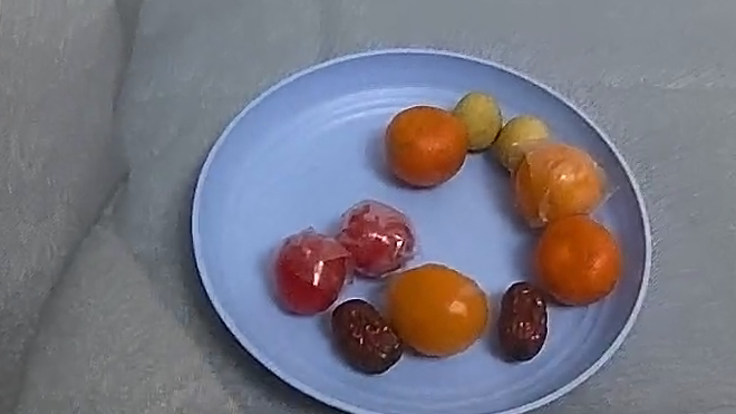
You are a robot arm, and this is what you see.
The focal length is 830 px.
Suppose another picture is butted against this photo's right edge. Is the small yellow fruit at 481,115 nearer that shared border than the opposite edge? Answer: yes
Which side of the red round fruit at 313,261 is the small yellow fruit at 481,115 on, left or right? Answer: right
Centered and lined up on top of the blue plate at 301,156, would the red round fruit at 313,261 extend past both ends of it? Answer: no
If the photo were a map with north at the top, would the red round fruit at 313,261 be south of the small yellow fruit at 481,115? Answer: yes
